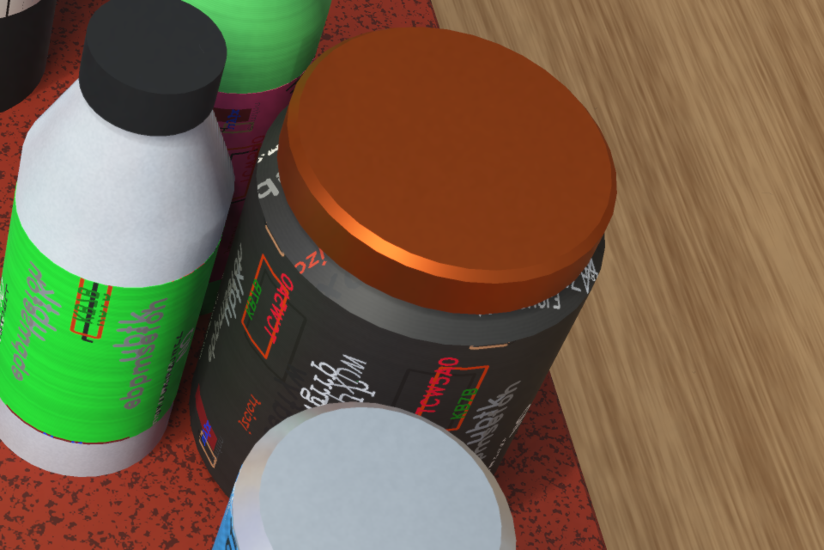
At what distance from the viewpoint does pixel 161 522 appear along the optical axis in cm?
49.4

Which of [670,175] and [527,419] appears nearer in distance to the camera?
[527,419]

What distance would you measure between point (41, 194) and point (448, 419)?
0.106m

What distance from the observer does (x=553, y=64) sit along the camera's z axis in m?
1.638

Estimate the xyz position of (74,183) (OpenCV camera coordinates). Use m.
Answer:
(-0.073, -0.020, 0.423)

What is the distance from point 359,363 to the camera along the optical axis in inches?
17.17

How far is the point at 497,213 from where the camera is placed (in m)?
0.428

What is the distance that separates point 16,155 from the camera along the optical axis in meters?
0.557

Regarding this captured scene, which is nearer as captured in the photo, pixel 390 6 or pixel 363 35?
pixel 363 35

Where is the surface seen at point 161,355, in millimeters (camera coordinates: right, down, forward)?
(-60, 19, 466)

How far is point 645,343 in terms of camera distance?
4.813 feet

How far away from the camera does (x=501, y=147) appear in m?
0.442

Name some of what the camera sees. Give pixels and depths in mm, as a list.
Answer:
- jar [406,245]: 415 mm

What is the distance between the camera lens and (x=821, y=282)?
5.108ft

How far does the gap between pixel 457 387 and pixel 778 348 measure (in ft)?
3.586

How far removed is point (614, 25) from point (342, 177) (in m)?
1.297

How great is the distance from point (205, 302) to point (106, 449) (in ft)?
0.202

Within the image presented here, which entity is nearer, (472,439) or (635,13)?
(472,439)
